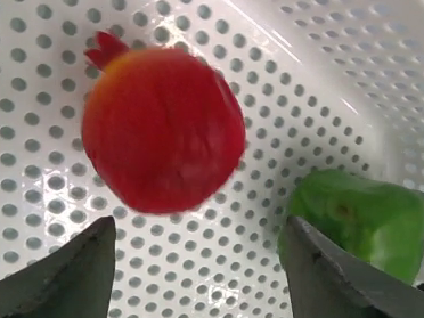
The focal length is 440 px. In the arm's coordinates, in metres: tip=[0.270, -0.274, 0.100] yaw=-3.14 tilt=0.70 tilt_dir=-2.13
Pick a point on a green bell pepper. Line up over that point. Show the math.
Green bell pepper: pixel (364, 220)
Going straight down, the gripper lands at: (139, 166)
Gap right in the image: about 0.094 m
Gap up in the image: about -0.025 m
Image right, in the arm's axes = (cos(yaw), sin(yaw)) = (cos(-3.14), sin(-3.14)) = (-1.000, -0.002)
Image up, in the arm's axes = (-sin(yaw), cos(yaw)) = (0.002, -1.000)
Move = gap right * image right + gap up * image up = 0.094 * (-1.000, -0.002) + (-0.025) * (0.002, -1.000) = (-0.094, 0.025) m
Target = tip + move = (0.270, -0.274) + (-0.094, 0.025) = (0.176, -0.249) m
Length of the move = sqrt((-0.094)^2 + 0.025^2) = 0.097 m
Lined up before the move (within 0.02 m)? 0.097 >= 0.02, so no
